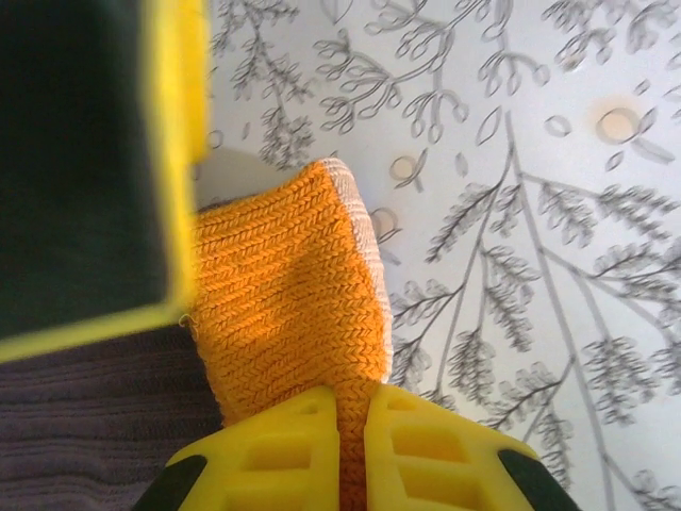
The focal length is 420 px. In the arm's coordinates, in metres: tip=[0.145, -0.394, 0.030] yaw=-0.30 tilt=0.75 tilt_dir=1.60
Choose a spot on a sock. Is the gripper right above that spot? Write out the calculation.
Sock: pixel (292, 313)
Spot straight below the gripper: (368, 402)
Offset right in the image ≈ -0.013 m
Offset up in the image ≈ 0.021 m
Image right, in the arm's axes = (cos(yaw), sin(yaw)) = (cos(-0.30), sin(-0.30)) = (0.955, -0.296)
Image up, in the arm's axes = (-sin(yaw), cos(yaw)) = (0.296, 0.955)
Move = offset right × image right + offset up × image up = -0.013 × (0.955, -0.296) + 0.021 × (0.296, 0.955) = (-0.006, 0.024) m
Goal = tip + move = (0.145, -0.394) + (-0.006, 0.024) = (0.139, -0.370) m
Distance to move = √((-0.006)² + 0.024²) = 0.025 m
Lined up (within 0.02 m)? 0.025 ≥ 0.02, so no
